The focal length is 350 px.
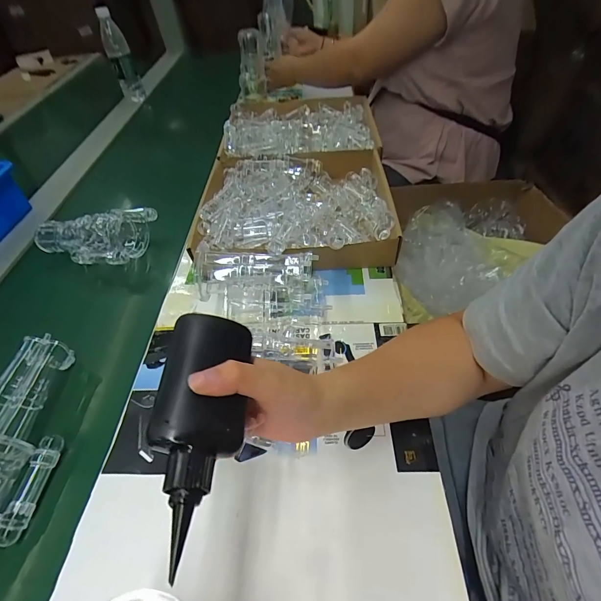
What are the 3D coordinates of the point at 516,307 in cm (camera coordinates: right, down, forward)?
(18.8, 0.6, 30.9)

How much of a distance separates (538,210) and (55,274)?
96.9 cm

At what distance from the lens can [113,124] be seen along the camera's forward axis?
118.7cm

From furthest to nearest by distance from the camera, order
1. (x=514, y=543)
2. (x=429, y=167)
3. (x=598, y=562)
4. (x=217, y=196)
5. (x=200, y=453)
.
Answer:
(x=429, y=167) > (x=217, y=196) > (x=514, y=543) > (x=598, y=562) > (x=200, y=453)

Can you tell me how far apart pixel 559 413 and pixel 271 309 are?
0.311 m

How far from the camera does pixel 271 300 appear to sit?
1.487 ft

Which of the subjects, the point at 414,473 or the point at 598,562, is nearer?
the point at 598,562

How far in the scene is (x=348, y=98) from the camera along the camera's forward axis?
0.851 meters

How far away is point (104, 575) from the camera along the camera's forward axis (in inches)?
12.49

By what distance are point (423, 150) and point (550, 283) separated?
697 millimetres

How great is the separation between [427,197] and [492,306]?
1.827 feet

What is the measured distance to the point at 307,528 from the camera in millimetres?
312

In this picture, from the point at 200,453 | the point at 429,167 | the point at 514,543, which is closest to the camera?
the point at 200,453

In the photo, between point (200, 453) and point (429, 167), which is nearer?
point (200, 453)

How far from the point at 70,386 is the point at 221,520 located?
0.985ft

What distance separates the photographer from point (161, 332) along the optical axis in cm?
48.1

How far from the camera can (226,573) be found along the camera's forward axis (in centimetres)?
30.2

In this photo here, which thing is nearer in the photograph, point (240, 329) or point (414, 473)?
point (240, 329)

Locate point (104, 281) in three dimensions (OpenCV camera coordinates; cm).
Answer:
(-33.5, -3.3, 60.7)

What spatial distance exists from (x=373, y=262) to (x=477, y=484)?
0.313 m

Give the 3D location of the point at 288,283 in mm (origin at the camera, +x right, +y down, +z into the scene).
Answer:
(-16, -22, 448)

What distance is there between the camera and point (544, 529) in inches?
10.24

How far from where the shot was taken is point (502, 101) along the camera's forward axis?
79.8 centimetres
